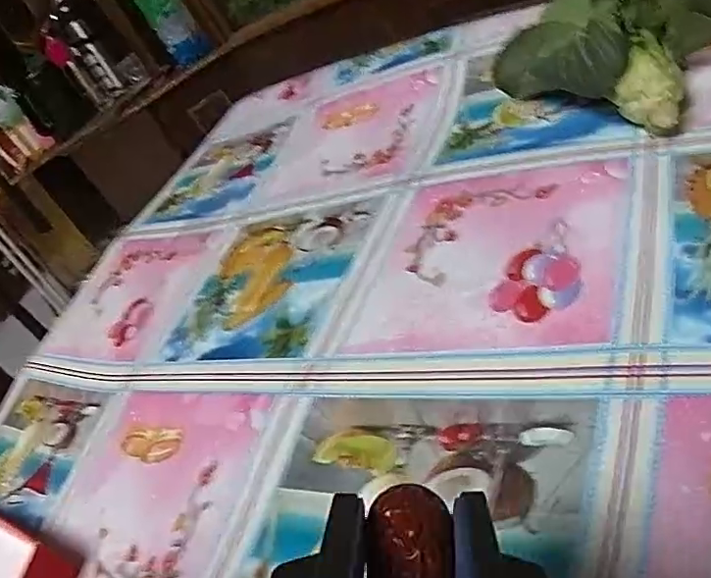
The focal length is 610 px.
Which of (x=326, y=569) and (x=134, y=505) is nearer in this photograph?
(x=326, y=569)

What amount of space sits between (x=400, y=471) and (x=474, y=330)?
69 millimetres

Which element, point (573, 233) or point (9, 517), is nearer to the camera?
point (573, 233)

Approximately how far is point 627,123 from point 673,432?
20.2 cm

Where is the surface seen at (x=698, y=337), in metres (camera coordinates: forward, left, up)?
(0.187, -0.120, -0.014)

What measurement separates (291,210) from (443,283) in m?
0.17

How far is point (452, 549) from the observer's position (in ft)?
0.35

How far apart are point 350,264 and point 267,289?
0.06 meters

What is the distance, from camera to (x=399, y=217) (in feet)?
1.11

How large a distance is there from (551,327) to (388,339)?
74 mm

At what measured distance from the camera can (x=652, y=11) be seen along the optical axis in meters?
0.28

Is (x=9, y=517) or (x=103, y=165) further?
(x=103, y=165)

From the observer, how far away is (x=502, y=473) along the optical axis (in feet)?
0.62

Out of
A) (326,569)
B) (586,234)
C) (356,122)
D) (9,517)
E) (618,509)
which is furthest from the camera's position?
(356,122)

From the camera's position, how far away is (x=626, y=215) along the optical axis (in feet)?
0.82

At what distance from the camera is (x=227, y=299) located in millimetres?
366

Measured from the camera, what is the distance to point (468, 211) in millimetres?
310

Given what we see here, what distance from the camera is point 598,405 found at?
18.9 centimetres

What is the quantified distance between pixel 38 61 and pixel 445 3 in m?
1.50

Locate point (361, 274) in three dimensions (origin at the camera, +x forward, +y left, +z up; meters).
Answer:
(0.316, -0.003, 0.008)

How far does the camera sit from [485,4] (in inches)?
42.94

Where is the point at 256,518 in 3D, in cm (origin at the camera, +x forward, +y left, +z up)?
(22.8, 4.1, -9.1)

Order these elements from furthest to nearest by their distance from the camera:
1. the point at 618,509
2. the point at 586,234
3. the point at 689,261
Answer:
the point at 586,234
the point at 689,261
the point at 618,509
